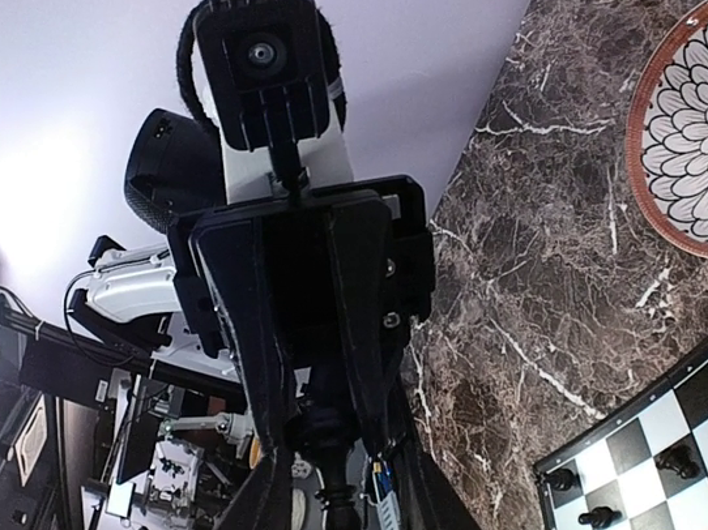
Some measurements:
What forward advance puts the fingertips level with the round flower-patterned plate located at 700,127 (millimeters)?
207 millimeters

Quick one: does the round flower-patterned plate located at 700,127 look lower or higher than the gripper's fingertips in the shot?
higher

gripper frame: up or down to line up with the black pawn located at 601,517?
down

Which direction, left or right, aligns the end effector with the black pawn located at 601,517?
right

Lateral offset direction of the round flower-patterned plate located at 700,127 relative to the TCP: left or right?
right

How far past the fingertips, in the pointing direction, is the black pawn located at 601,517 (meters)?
0.065 meters

